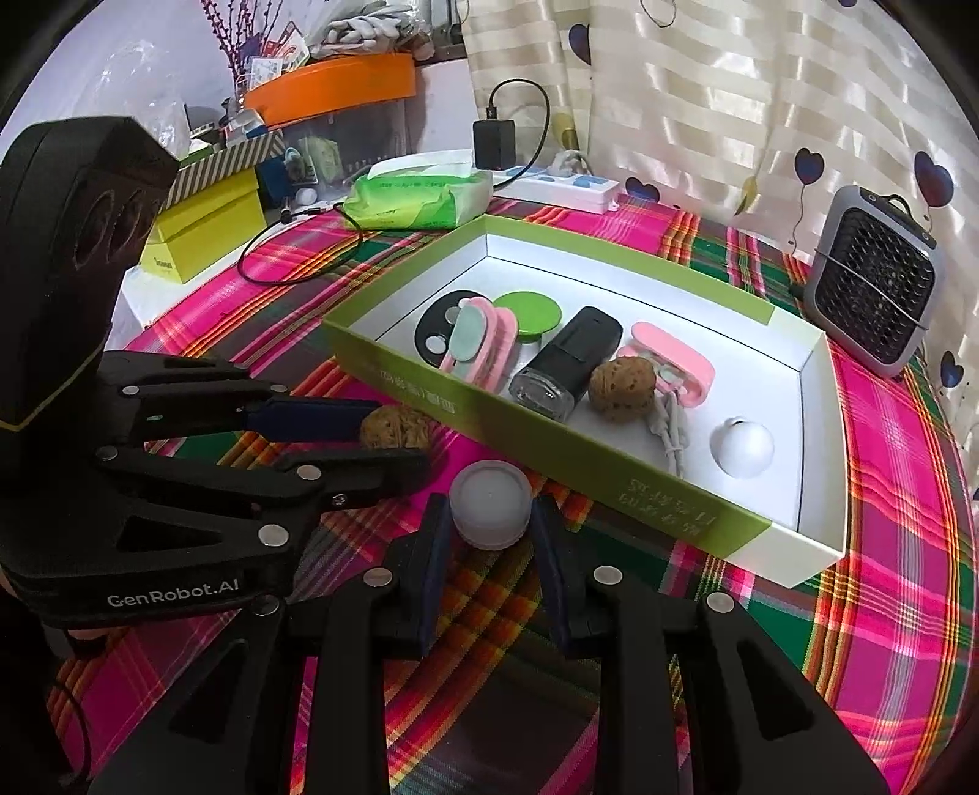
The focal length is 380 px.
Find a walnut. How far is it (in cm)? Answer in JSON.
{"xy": [623, 384], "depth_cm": 14.7}
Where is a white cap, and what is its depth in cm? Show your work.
Position in the image: (491, 495)
Opposite edges: (490, 460), (490, 550)
Apparent size = 550 − 460 = 90 px
Real size ≈ 3.0 cm
Distance = focal length × real size ÷ apparent size = 380 × 3.0 ÷ 90 = 12.7 cm
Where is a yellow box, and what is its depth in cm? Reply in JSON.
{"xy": [208, 224], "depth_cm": 31.8}
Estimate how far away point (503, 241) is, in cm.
25.0
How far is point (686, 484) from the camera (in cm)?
10.2
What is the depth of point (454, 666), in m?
0.10
